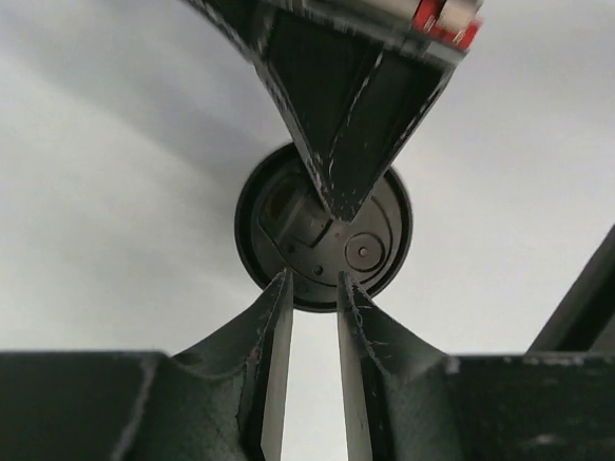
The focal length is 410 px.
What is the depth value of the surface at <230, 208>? 29.1 centimetres
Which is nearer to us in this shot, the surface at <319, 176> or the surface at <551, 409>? the surface at <551, 409>
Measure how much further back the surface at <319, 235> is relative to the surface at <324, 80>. 5.0 centimetres
